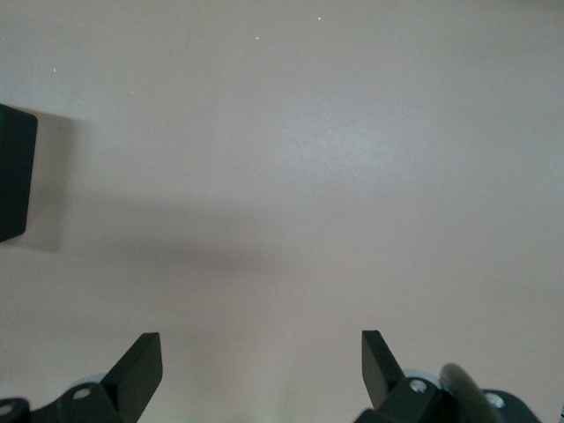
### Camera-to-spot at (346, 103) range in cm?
about 61.2 centimetres

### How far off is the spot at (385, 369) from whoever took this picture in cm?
about 11.7 centimetres

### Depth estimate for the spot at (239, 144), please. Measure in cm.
about 61.9 centimetres

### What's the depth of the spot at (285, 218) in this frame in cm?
about 63.9 centimetres

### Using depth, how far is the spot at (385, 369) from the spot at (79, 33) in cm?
about 71.6 centimetres

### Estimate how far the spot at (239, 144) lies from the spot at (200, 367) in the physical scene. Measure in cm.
about 44.5 centimetres

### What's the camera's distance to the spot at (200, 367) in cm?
about 67.6 centimetres

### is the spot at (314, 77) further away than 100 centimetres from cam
no

